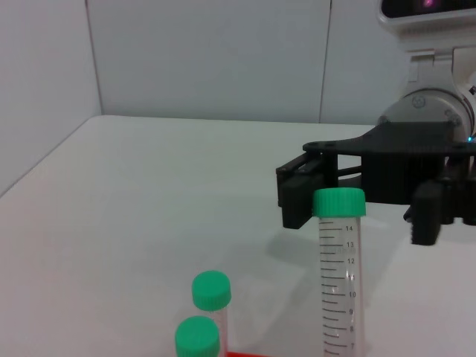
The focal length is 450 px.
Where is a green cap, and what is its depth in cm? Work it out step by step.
Location: (210, 285)
Edge pixels: (211, 271), (211, 311)
Span in pixels = 311 - 271 = 40 px
True span ≈ 2.2 cm
Distance from the camera = focal length * true span / span in pixels = 450 * 2.2 / 40 = 24.8 cm
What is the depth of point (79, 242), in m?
0.461
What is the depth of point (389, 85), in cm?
71.2
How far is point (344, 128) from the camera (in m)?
0.738
